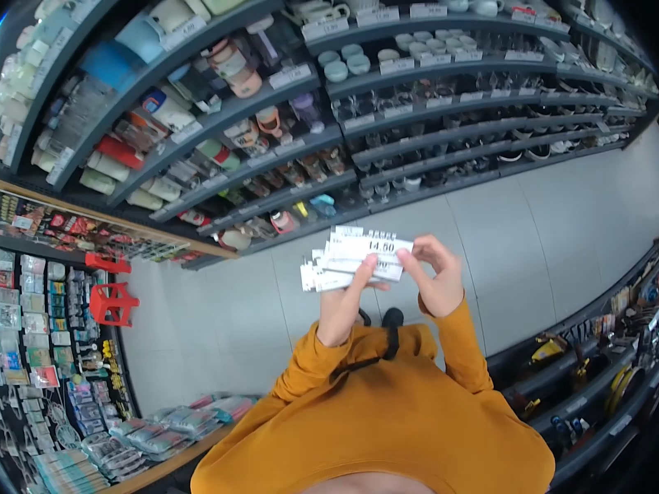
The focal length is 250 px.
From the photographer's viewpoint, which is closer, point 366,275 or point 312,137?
point 366,275

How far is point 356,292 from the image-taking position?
0.292 metres

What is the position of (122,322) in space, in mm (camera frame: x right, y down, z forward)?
(-2242, 823, 1971)

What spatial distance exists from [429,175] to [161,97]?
1.270 m

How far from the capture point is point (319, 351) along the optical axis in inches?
12.10

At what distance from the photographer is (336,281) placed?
299mm

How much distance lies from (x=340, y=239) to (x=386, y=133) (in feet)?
2.474

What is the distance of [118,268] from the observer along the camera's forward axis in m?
2.068

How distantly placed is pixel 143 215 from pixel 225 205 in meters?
0.404

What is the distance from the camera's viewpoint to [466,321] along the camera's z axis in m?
0.293

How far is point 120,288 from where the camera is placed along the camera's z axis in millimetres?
2025

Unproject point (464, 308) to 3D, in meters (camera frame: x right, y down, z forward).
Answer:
(0.176, 0.079, 0.289)

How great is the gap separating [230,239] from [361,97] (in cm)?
105.4

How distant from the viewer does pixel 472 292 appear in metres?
1.337

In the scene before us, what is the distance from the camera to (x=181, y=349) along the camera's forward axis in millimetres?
1823

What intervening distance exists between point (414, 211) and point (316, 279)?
1.317 metres

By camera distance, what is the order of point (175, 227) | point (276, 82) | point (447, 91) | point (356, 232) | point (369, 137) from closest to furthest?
point (356, 232) < point (276, 82) < point (447, 91) < point (369, 137) < point (175, 227)

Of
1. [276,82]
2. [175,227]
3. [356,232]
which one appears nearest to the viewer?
[356,232]

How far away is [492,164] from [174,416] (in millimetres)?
2342

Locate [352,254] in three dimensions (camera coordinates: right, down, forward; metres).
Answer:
(0.027, 0.009, 0.297)

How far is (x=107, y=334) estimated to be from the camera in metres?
1.887

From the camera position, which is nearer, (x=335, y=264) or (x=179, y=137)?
(x=335, y=264)

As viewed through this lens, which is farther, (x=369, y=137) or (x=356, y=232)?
(x=369, y=137)
